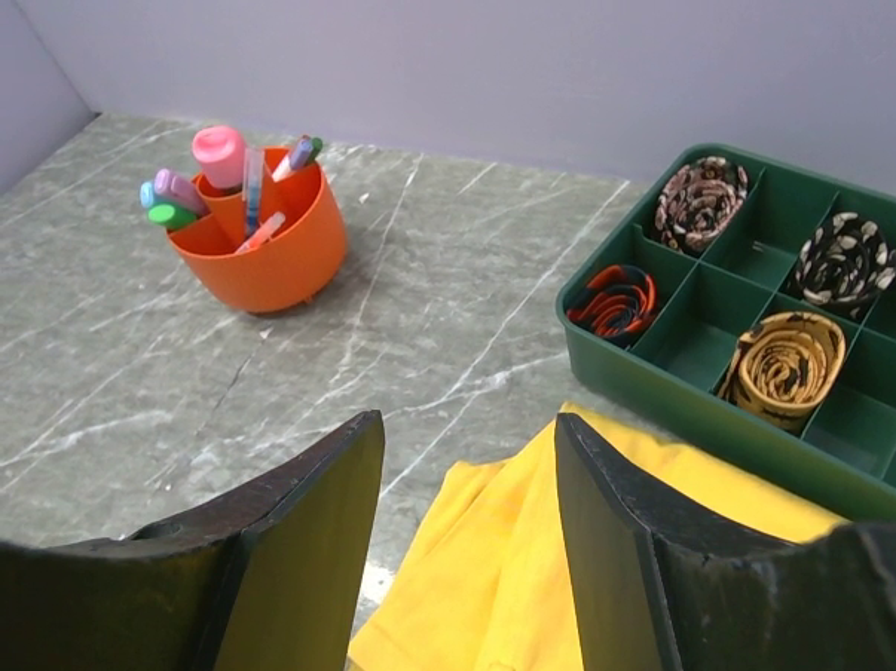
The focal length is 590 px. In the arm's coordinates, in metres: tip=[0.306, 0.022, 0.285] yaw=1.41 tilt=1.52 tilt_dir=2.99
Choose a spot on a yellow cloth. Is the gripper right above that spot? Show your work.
Yellow cloth: pixel (473, 630)
Spot straight below the gripper: (536, 630)
Gap right in the image ≈ -0.041 m
Gap up in the image ≈ 0.004 m
Image right, in the arm's axes = (cos(yaw), sin(yaw)) = (cos(1.41), sin(1.41)) = (0.160, 0.987)
Image up, in the arm's axes = (-sin(yaw), cos(yaw)) = (-0.987, 0.160)
Move = gap right · image right + gap up · image up = -0.041 · (0.160, 0.987) + 0.004 · (-0.987, 0.160) = (-0.011, -0.040) m
Target = tip + move = (0.306, 0.022) + (-0.011, -0.040) = (0.295, -0.018) m
Length of the move = √((-0.011)² + (-0.040)²) = 0.041 m
Lined up (within 0.02 m)? 0.041 ≥ 0.02, so no
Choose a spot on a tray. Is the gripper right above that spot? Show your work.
Tray: pixel (864, 486)
Spot straight below the gripper: (536, 630)
Gap right in the image ≈ 0.189 m
Gap up in the image ≈ 0.062 m
Image right, in the arm's axes = (cos(yaw), sin(yaw)) = (cos(1.41), sin(1.41)) = (0.160, 0.987)
Image up, in the arm's axes = (-sin(yaw), cos(yaw)) = (-0.987, 0.160)
Move = gap right · image right + gap up · image up = 0.189 · (0.160, 0.987) + 0.062 · (-0.987, 0.160) = (-0.031, 0.196) m
Target = tip + move = (0.306, 0.022) + (-0.031, 0.196) = (0.275, 0.218) m
Length of the move = √((-0.031)² + 0.196²) = 0.198 m
Lined up (within 0.02 m)? 0.198 ≥ 0.02, so no
